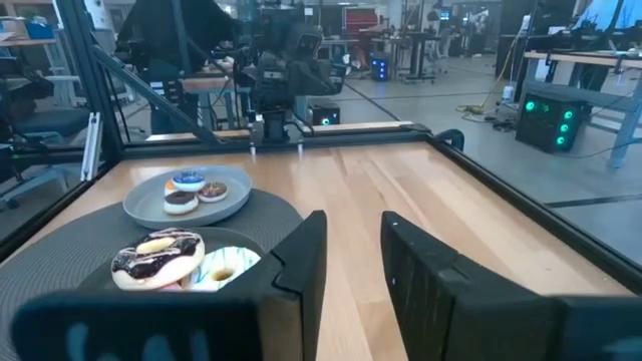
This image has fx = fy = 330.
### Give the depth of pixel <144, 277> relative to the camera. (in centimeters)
Depth: 27.7 centimeters.

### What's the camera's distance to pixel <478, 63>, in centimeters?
Roughly 476.1 centimeters.

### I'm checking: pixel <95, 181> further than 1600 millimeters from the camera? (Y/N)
N.

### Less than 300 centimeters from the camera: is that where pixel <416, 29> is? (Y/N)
N.

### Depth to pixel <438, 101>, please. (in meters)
Estimated at 4.330 meters.

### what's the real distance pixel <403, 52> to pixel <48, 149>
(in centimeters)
The distance is about 483.3 centimeters.

